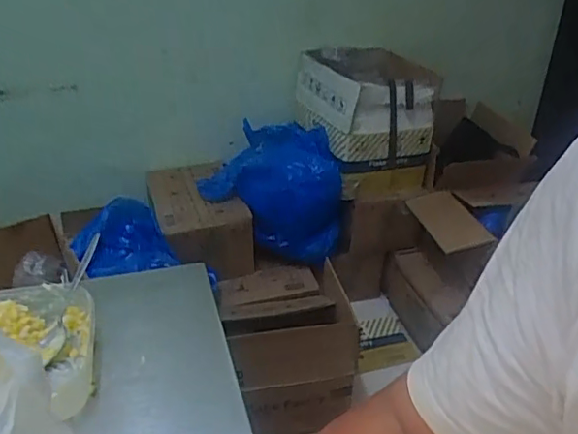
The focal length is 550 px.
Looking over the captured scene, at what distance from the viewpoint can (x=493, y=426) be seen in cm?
31.4

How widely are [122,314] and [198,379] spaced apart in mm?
145

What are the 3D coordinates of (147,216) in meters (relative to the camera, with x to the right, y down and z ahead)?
(-0.380, -0.001, 1.488)

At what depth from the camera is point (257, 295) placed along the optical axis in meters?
1.579

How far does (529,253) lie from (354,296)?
162.8cm

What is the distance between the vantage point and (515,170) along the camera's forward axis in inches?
68.62

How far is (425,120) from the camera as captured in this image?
164.7cm

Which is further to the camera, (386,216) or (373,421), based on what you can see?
(386,216)

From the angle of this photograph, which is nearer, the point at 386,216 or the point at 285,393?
the point at 285,393

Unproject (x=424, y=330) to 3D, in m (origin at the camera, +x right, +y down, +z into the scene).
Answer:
(0.444, 0.374, 1.814)

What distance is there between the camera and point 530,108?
2.208 metres

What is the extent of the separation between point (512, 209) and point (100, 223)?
1150 mm

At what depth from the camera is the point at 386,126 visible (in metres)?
1.666

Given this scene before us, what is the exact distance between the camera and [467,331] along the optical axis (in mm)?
336

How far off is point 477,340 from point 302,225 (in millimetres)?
1322

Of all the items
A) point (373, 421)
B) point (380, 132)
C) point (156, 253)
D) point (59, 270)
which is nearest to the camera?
point (373, 421)

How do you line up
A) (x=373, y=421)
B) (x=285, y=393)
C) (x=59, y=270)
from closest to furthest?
(x=373, y=421)
(x=59, y=270)
(x=285, y=393)

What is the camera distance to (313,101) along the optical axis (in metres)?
1.692

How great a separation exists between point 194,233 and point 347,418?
1185 mm

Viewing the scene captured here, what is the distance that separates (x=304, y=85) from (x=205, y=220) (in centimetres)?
54.7

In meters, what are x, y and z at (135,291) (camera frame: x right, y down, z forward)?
(-0.201, 0.097, 0.724)

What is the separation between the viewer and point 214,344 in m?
0.640
